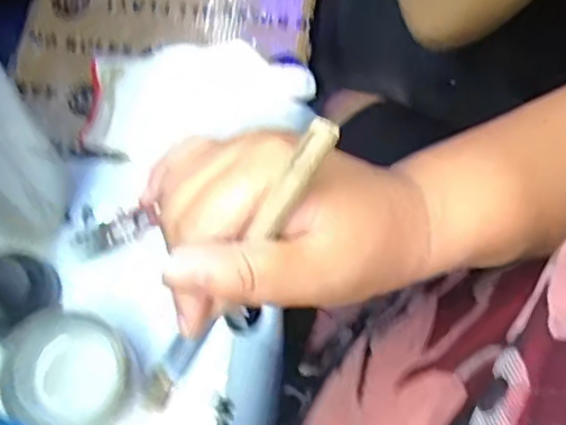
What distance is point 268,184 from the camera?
23.9 cm

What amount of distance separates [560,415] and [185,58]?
429mm

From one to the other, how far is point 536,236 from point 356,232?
3.83 inches

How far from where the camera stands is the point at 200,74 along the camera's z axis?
0.542m

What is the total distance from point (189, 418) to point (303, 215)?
27.1 centimetres

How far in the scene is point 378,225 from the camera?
250 mm

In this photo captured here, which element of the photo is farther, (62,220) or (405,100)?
(405,100)

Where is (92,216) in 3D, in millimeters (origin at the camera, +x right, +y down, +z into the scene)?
(-150, 4, 517)

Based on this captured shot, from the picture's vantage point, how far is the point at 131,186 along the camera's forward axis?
0.522m

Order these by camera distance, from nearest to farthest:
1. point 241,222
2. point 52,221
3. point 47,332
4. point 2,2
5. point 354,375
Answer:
point 241,222 → point 354,375 → point 47,332 → point 52,221 → point 2,2

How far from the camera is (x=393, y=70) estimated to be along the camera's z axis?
2.394ft

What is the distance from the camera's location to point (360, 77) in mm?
739

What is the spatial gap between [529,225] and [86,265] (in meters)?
0.337

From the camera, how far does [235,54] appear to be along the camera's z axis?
0.560 meters

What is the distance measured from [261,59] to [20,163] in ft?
0.725

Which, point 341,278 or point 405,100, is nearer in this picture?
point 341,278

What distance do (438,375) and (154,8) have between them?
42.7 centimetres

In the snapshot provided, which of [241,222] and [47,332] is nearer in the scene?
[241,222]

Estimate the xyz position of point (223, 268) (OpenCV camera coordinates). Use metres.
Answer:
(-0.021, 0.020, 0.229)

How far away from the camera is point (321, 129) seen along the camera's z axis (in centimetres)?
22.2

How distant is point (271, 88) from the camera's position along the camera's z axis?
0.552 metres

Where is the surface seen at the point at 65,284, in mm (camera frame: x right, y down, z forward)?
(-164, 54, 496)

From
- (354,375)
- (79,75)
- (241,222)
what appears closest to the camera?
(241,222)
